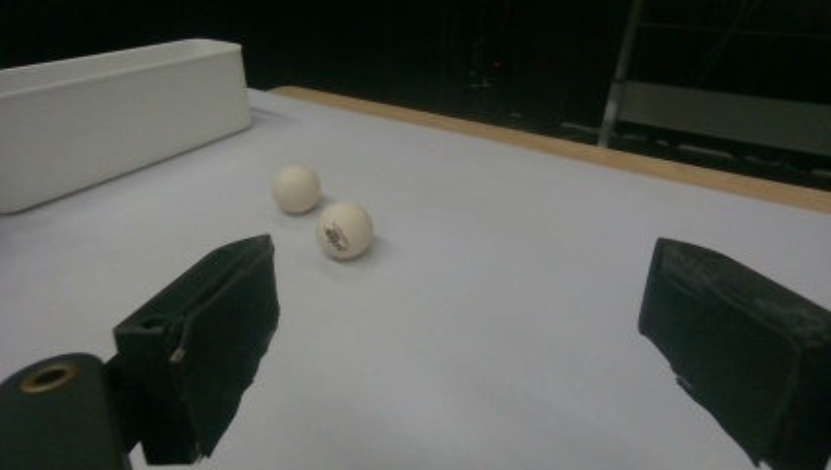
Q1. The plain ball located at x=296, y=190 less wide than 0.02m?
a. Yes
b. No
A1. b

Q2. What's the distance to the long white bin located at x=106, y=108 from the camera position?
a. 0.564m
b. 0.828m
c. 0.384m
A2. c

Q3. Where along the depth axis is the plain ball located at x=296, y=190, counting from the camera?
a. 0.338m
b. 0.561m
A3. a

